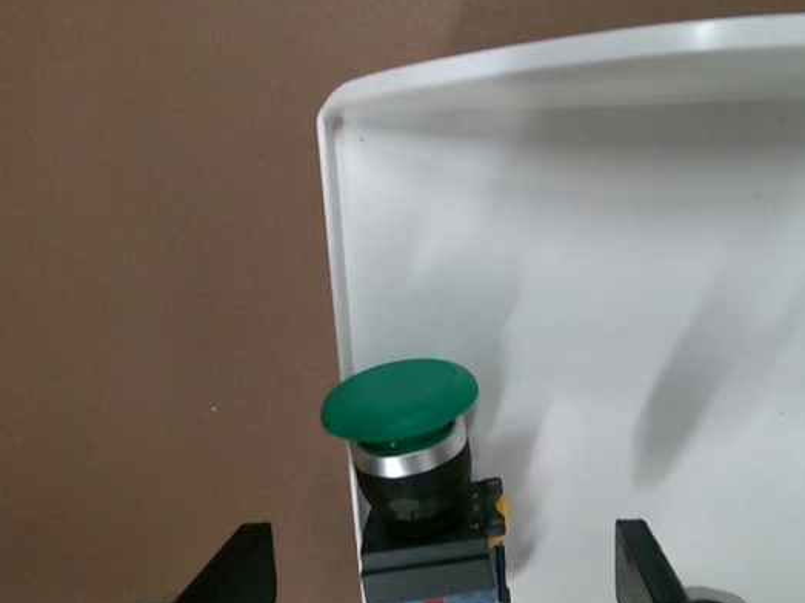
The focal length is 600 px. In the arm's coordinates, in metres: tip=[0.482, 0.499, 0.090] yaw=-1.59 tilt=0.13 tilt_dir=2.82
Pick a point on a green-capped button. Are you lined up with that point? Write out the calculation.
Green-capped button: at (399, 406)
Spot straight below the gripper: (444, 532)
Error right in the image ≈ -0.008 m
Error up in the image ≈ 0.044 m
Image right, in the arm's axes = (cos(yaw), sin(yaw)) = (cos(-1.59), sin(-1.59)) = (-0.019, -1.000)
Image up, in the arm's axes = (-sin(yaw), cos(yaw)) = (1.000, -0.019)
Move = error right × image right + error up × image up = -0.008 × (-0.019, -1.000) + 0.044 × (1.000, -0.019) = (0.044, 0.007) m
New position = tip + move = (0.482, 0.499) + (0.044, 0.007) = (0.526, 0.506) m
Length of the move = √(0.044² + 0.007²) = 0.045 m
Lined up (within 0.02 m)? 0.045 ≥ 0.02, so no
